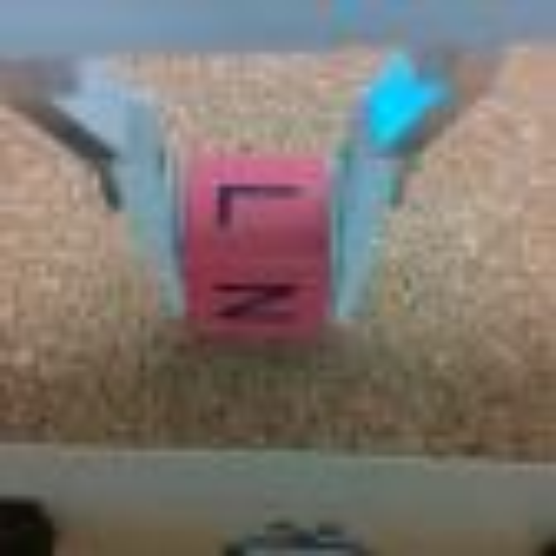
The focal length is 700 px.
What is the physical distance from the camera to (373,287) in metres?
0.21

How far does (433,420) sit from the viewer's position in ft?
0.61

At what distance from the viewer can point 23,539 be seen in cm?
22.0

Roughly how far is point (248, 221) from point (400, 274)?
0.225 ft

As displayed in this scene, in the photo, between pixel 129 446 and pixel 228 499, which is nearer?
pixel 129 446

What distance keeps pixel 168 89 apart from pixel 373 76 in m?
0.08

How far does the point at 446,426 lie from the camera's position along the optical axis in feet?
0.61

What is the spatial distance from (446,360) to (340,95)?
4.72 inches

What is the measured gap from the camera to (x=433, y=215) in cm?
23.3

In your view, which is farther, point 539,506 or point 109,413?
point 539,506

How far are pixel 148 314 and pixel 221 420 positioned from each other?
0.131 ft

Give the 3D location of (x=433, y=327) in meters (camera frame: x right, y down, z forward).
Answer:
(0.044, 0.014, 0.205)

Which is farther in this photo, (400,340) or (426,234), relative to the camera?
(426,234)

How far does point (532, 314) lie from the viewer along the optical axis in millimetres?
209

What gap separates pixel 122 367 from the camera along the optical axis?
0.19m

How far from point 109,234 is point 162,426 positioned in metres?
0.07

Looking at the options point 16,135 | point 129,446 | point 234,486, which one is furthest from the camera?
point 16,135

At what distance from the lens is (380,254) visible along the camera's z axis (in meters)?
0.22

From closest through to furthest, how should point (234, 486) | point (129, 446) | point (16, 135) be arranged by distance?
point (129, 446)
point (234, 486)
point (16, 135)

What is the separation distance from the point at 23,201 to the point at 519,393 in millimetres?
162

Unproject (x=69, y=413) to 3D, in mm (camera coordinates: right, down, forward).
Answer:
(-56, 35, 182)

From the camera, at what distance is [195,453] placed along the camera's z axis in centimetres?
18.2

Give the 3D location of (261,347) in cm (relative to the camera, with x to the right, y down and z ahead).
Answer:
(-0.7, 1.9, 19.7)
